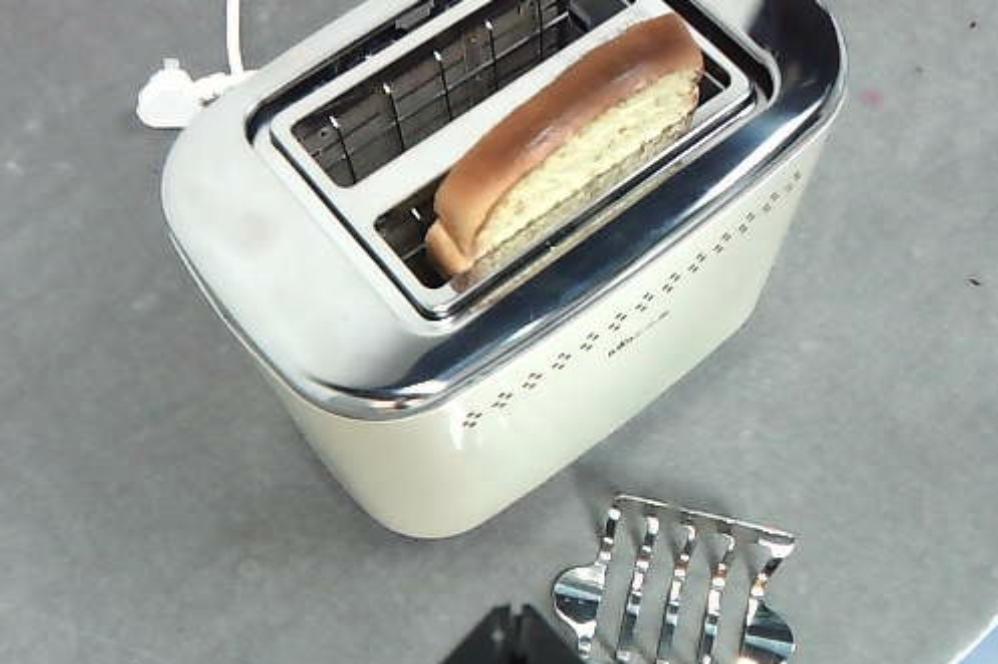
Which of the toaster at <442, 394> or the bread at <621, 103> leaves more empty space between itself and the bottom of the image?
The bread

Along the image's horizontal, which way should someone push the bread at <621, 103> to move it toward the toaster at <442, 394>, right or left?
Left

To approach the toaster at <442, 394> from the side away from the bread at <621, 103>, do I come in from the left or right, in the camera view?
Left

